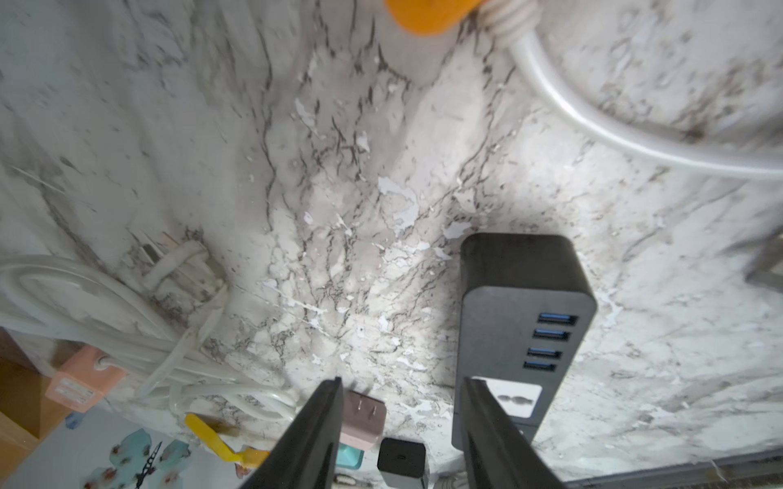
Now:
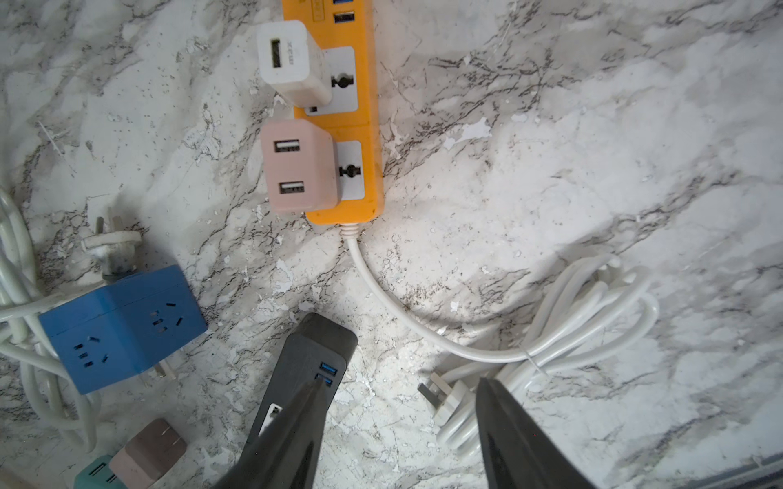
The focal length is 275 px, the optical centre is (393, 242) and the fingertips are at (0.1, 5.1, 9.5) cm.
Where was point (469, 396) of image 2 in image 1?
out of view
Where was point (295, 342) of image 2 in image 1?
[480, 305]
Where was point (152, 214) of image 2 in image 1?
[189, 207]
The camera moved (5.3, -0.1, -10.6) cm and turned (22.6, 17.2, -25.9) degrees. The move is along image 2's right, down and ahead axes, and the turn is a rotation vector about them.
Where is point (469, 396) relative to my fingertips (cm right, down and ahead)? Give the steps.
In image 1: out of view, so can't triangulate
Depth ≈ 20.0 cm
Right of the camera ≈ 5.6 cm
Down from the camera ≈ 10.5 cm
Offset = (right, down, depth) − fingertips = (5.6, 10.5, 20.0) − (0.1, 5.1, 9.5) = (5.5, 5.4, 10.5) cm
Would the fingertips close on that exact spot? no
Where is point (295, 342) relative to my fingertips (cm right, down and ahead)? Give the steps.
In image 1: (480, 305)
Lens distortion: small
Corrected for the turn = (480, 305) rotated by (-22.6, -17.2, 25.9) degrees = (336, 451)
Disparity in y = 451 − 342 = 109 px
Pixels from centre = 451 − 242 = 209 px
Depth = (focal length × move down − pixels from centre × move ahead) / disparity = (275 × (-0.1) − 209 × (-10.6)) / 109 = (-27.5 − (-2215.4)) / 109 = 2187.9 / 109 = 20.1 cm
Right of the camera ≈ -7.2 cm
Down from the camera ≈ 6.9 cm
Offset = (right, down, depth) − fingertips = (-7.2, 6.9, 20.1) − (0.1, 5.1, 9.5) = (-7.3, 1.8, 10.6) cm
Would the fingertips close on that exact spot? no
